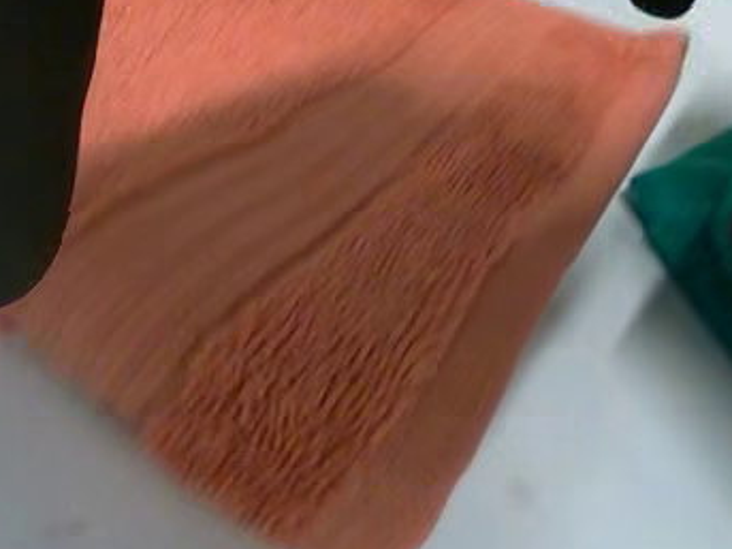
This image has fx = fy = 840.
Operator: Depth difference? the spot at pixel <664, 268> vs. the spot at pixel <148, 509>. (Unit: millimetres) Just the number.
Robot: 122
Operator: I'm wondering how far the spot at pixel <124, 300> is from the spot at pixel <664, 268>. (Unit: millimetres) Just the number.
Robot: 176
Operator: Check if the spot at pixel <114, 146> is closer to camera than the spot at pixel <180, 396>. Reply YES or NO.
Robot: NO
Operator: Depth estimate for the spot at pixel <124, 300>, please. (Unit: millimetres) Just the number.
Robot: 165
